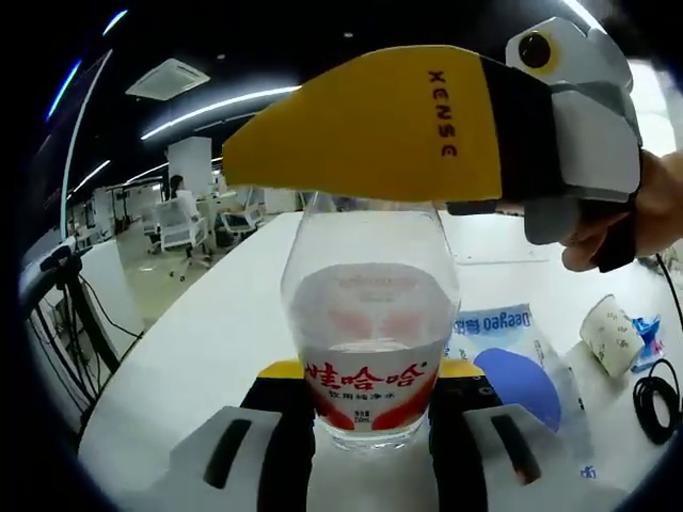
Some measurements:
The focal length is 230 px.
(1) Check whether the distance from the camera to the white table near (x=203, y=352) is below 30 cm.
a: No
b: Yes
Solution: b
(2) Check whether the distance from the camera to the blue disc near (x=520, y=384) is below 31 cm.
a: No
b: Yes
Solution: b
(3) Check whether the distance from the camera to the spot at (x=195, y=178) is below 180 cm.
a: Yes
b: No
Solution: b
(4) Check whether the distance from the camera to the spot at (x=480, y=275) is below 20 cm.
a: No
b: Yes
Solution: a
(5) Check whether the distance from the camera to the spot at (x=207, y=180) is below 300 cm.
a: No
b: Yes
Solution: a
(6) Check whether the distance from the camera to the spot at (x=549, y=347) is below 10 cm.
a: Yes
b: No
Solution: b
